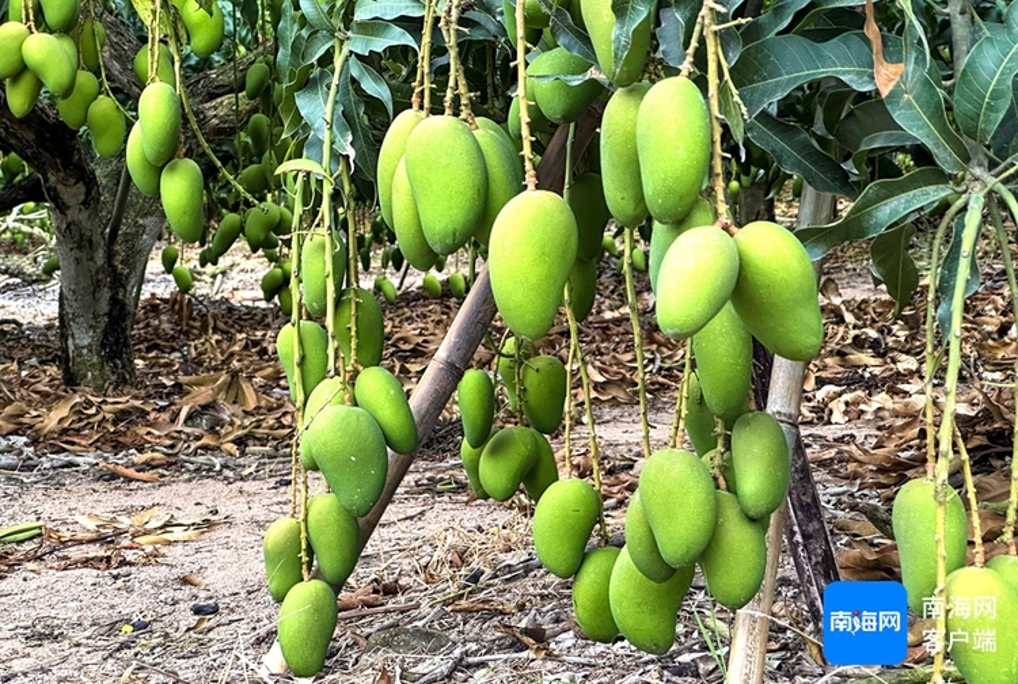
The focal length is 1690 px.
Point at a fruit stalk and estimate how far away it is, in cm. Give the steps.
Location: (950, 410)
Edge pixels: (934, 675), (975, 194)
Size in pixels = sqrt((975 - 934)^2 + (675 - 194)^2) = 483 px
Actual size: about 34.6 cm
Distance from the camera = focal length * actual size / size in pixels = 1690 * 34.6 / 483 = 121.1 cm
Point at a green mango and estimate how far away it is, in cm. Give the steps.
Location: (531, 259)
Edge pixels: (523, 335), (539, 190)
Size in pixels = sqrt((539 - 523)^2 + (335 - 190)^2) = 146 px
Actual size: about 11.2 cm
Distance from the camera = focal length * actual size / size in pixels = 1690 * 11.2 / 146 = 129.6 cm
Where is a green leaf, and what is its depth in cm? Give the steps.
Location: (878, 209)
Edge pixels: (805, 246), (945, 175)
Size in pixels = sqrt((945 - 805)^2 + (246 - 175)^2) = 157 px
Actual size: about 13.3 cm
Distance from the camera = focal length * actual size / size in pixels = 1690 * 13.3 / 157 = 143.2 cm
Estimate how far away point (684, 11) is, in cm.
132.6
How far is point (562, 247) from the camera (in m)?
1.30
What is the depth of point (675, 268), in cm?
117.0
